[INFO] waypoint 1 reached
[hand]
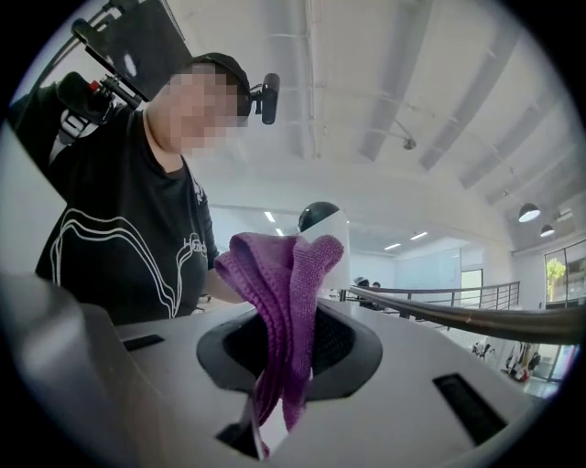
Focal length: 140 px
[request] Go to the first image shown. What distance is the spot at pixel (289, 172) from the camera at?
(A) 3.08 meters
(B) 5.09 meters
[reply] (A)
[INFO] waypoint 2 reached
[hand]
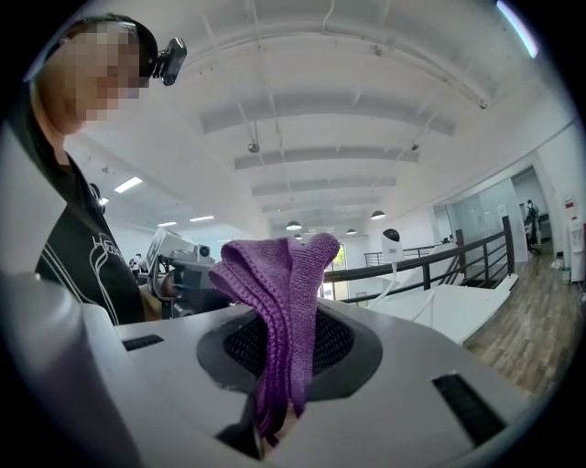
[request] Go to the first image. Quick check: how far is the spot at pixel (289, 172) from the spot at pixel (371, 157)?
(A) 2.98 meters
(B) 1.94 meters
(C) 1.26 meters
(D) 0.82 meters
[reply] (B)
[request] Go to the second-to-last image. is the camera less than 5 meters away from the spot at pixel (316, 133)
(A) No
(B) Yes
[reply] (B)
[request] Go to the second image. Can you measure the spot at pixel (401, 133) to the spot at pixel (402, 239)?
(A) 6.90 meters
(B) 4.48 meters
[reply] (B)
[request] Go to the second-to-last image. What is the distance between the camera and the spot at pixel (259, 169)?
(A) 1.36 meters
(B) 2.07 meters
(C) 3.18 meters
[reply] (C)
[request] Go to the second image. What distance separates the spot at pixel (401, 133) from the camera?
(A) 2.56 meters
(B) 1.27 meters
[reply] (A)
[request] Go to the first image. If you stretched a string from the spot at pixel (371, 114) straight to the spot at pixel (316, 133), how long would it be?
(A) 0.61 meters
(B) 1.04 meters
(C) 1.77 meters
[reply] (B)
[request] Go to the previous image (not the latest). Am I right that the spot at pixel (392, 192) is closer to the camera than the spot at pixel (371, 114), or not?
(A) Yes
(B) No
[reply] (B)
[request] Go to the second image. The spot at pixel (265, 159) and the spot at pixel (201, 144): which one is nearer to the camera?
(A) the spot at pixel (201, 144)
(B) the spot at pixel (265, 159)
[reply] (A)
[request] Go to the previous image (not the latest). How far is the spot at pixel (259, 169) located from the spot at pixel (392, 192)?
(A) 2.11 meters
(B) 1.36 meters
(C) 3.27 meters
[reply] (C)
